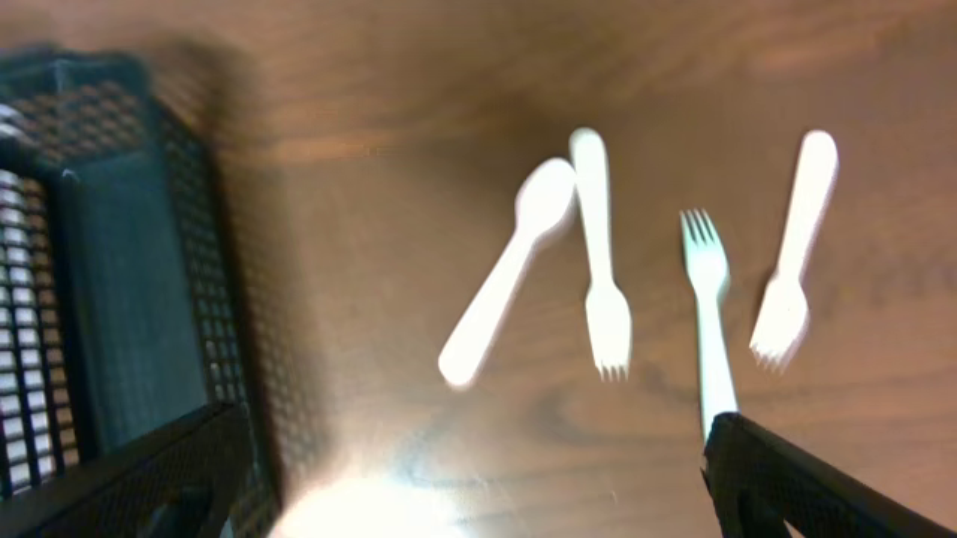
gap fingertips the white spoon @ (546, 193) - 0.26 m
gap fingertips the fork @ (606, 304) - 0.24 m
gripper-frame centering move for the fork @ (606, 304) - right 0.09 m / down 0.08 m
